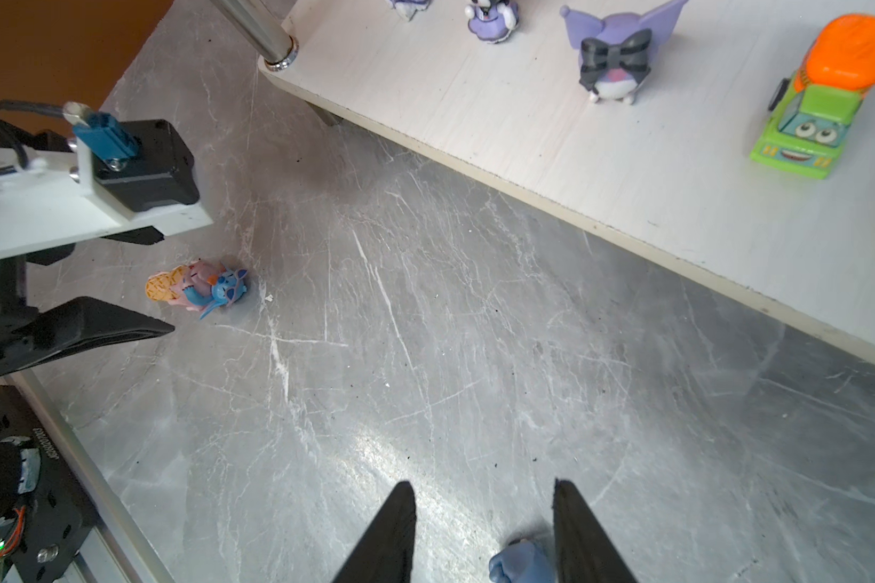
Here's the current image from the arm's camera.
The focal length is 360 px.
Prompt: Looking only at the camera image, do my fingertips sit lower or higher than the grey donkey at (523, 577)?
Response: The fingertips are higher in the camera image.

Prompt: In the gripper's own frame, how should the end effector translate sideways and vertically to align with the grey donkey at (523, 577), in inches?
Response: You'd move 0.8 in right and 4.6 in down.

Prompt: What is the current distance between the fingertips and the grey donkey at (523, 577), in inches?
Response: Around 5.0 in to the grey donkey at (523, 577).

